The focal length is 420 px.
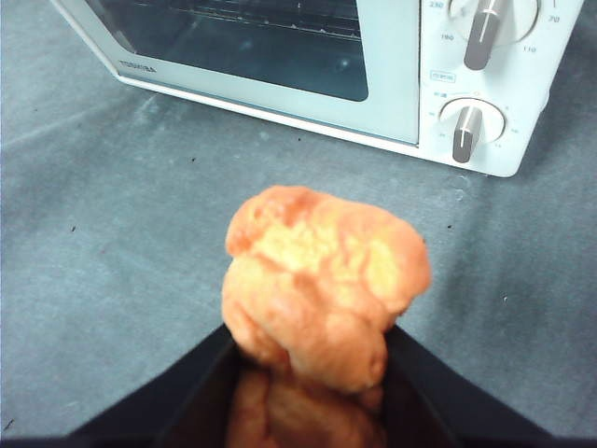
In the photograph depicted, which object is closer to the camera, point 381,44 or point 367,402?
point 367,402

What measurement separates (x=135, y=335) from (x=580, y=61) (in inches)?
16.20

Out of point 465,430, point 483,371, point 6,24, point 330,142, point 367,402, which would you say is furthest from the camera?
point 6,24

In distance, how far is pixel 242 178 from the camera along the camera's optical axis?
1.189 ft

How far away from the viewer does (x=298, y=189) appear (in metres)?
0.11

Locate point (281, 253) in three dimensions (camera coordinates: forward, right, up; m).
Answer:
(0.096, -0.006, -0.007)

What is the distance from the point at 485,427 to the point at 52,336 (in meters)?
0.36

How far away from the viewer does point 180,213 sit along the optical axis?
36.1 centimetres

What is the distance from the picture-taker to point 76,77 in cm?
47.1

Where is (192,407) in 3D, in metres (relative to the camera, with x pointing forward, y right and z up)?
(0.078, -0.021, -0.034)

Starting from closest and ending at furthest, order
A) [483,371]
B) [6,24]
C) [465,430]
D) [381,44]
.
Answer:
[465,430], [381,44], [483,371], [6,24]

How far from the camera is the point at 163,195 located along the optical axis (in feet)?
1.22

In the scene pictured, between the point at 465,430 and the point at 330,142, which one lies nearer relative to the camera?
the point at 465,430

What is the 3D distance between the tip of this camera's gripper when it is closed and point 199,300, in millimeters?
217

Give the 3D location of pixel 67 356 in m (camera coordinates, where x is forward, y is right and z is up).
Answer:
(0.325, -0.183, -0.103)

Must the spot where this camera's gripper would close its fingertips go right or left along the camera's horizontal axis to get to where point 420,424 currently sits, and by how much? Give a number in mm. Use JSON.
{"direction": "right", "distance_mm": 21}

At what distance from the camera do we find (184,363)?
0.09 m

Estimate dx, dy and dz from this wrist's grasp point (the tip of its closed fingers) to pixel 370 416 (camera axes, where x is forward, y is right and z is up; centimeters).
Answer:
(-2.9, 1.3, -1.4)

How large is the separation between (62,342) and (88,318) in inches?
0.99

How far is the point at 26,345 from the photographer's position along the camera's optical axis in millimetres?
336

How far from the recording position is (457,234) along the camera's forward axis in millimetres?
299

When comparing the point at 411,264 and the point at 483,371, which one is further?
the point at 483,371

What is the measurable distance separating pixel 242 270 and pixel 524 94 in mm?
187

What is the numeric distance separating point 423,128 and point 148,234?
0.24m

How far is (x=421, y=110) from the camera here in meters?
0.26

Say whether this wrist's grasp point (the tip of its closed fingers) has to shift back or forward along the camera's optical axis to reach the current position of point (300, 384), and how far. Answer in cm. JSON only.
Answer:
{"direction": "back", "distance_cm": 3.5}

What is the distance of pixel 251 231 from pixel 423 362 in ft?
0.16
